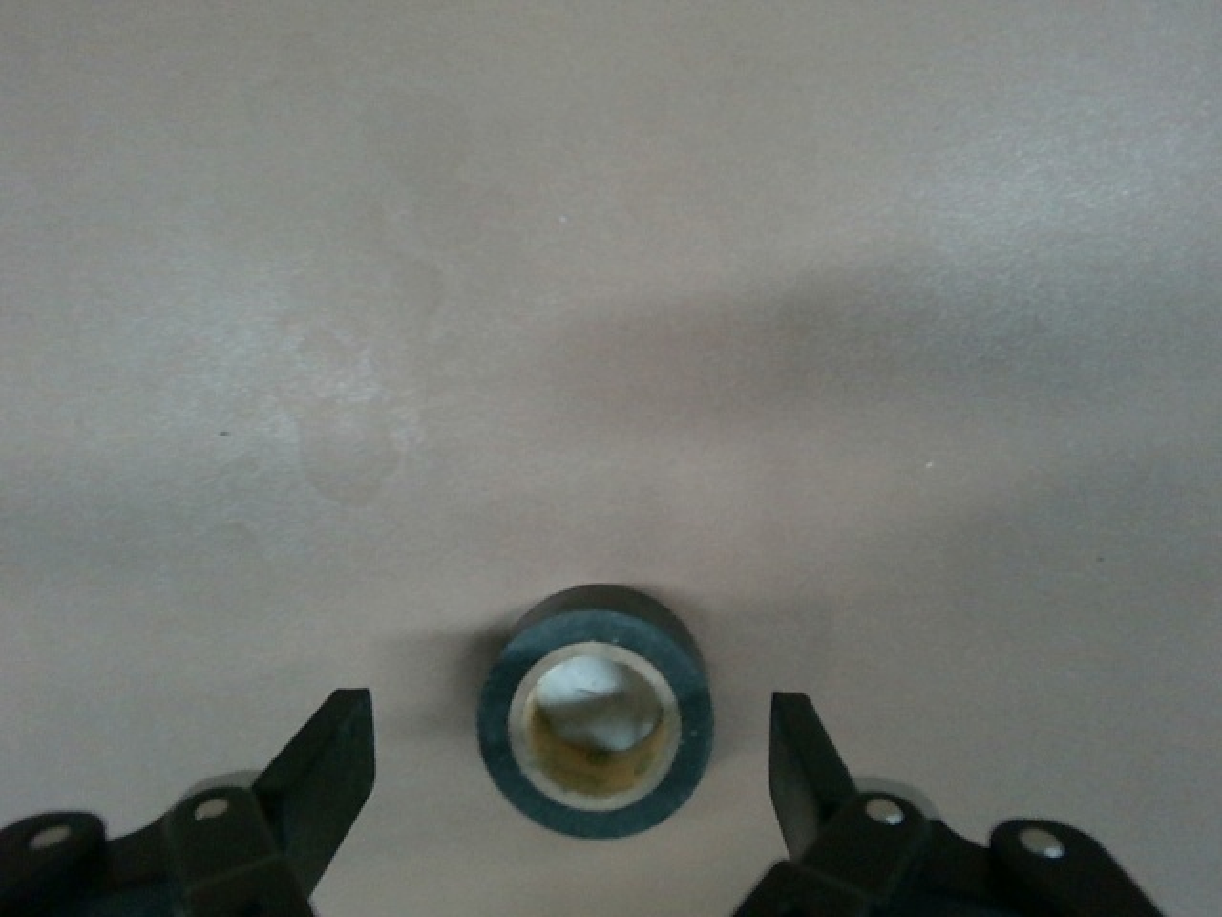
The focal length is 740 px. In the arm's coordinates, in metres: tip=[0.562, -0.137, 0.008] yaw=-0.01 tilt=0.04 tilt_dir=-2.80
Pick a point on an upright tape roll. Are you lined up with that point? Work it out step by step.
Upright tape roll: at (592, 711)
Spot straight below the gripper: (577, 715)
Gap right in the picture ≈ 0.004 m
Gap up in the picture ≈ 0.001 m
Picture right, in the arm's axes = (cos(yaw), sin(yaw)) = (cos(-0.01), sin(-0.01)) = (1.000, -0.010)
Picture up, in the arm's axes = (-sin(yaw), cos(yaw)) = (0.010, 1.000)
Move = gap right × picture right + gap up × picture up = 0.004 × (1.000, -0.010) + 0.001 × (0.010, 1.000) = (0.004, 0.001) m
Target = tip + move = (0.562, -0.137) + (0.004, 0.001) = (0.566, -0.136) m
Distance to move = √(0.004² + 0.001²) = 0.004 m
Lined up (within 0.02 m)? 0.004 < 0.02, so yes
